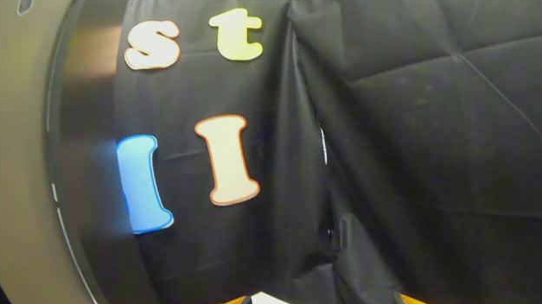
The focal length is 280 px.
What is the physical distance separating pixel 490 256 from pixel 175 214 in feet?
2.574

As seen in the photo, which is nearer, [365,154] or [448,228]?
[448,228]

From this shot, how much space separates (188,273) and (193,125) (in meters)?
0.489

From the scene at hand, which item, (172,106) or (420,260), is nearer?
(420,260)

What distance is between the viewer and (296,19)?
1.011m

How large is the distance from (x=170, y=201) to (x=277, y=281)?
1.499 ft

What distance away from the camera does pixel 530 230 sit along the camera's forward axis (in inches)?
12.07

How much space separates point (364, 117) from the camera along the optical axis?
0.697 metres

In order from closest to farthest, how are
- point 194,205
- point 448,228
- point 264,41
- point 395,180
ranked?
point 448,228 < point 395,180 < point 194,205 < point 264,41

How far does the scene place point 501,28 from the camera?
1.097ft

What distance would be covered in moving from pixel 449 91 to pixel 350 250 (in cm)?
61.9

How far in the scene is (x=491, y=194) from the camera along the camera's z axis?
385 mm

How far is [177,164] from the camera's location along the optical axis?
30.19 inches

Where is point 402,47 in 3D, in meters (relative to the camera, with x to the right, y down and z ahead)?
(0.291, -0.292, 0.557)

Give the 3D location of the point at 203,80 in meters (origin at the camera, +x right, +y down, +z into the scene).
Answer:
(-0.224, -0.265, 0.862)

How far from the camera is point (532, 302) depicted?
0.268 meters

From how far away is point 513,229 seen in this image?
13.28 inches

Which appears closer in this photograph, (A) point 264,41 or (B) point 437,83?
(B) point 437,83

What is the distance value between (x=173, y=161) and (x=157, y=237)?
0.801ft

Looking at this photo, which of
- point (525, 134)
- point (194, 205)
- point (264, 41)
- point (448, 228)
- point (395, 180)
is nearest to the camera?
point (525, 134)

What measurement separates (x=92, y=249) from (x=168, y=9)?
0.978 m

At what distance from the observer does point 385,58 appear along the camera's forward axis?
604 millimetres

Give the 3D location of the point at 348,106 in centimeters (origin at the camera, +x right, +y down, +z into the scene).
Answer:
(21.4, -14.9, 75.3)
